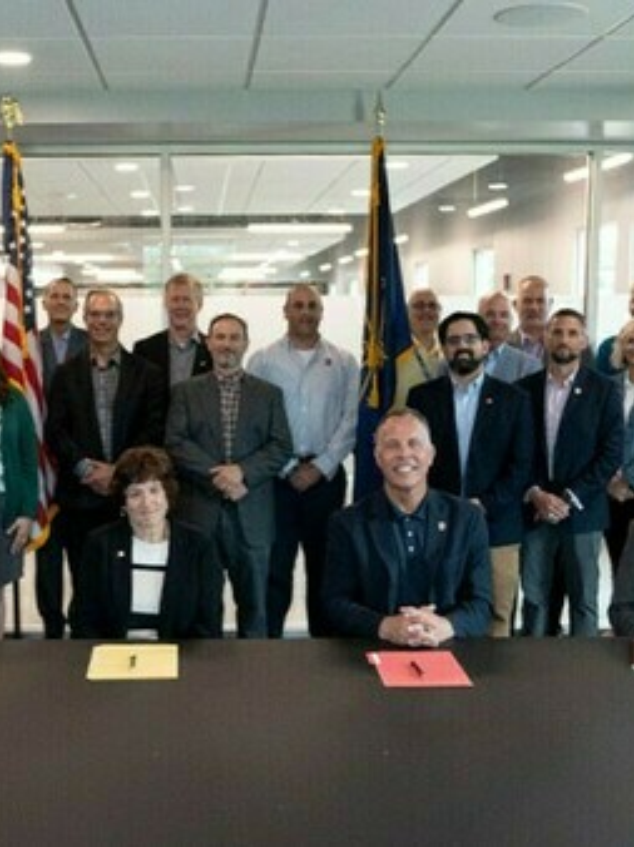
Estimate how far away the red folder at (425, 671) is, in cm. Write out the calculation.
Endpoints: (366, 654), (472, 685)
Real span ≈ 22.5 cm
Span in pixels = sqrt((472 - 366)^2 + (685 - 654)^2) = 110 px
Focal length ≈ 1000 px
Distance from the camera = focal length * real span / span in pixels = 1000 * 22.5 / 110 = 204.5 cm
